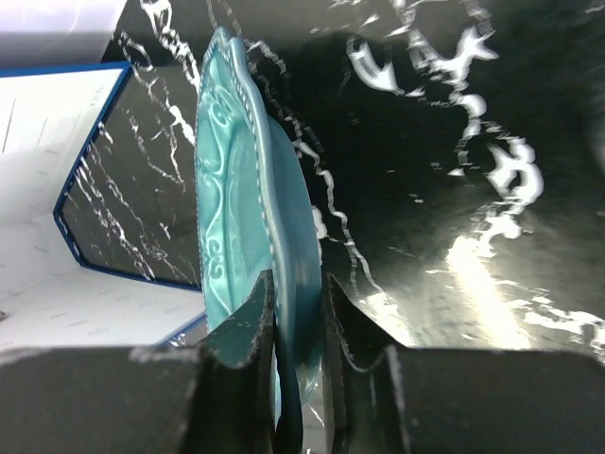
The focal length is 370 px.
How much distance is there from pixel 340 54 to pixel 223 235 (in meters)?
0.130

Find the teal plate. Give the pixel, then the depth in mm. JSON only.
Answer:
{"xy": [236, 189], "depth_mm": 220}

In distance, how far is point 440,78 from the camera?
0.150 m

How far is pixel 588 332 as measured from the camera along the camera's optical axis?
6.07 inches

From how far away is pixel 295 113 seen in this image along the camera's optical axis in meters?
0.196

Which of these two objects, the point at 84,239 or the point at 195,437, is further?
the point at 84,239

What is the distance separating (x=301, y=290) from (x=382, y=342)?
0.127 feet

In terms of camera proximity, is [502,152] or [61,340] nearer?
[502,152]

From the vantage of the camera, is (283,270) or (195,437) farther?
(283,270)

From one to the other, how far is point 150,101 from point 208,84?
9.8 centimetres

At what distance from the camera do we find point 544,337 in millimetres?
166

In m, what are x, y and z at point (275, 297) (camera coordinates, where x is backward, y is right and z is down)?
(-0.111, -0.009, 0.020)

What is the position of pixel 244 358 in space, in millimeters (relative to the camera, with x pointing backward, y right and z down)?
(-67, -11, 23)

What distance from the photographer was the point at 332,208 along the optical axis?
0.206m

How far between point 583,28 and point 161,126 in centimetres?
24.4

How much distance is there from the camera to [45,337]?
1.022ft

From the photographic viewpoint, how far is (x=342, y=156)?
7.49 inches

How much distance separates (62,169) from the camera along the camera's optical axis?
35.4 centimetres
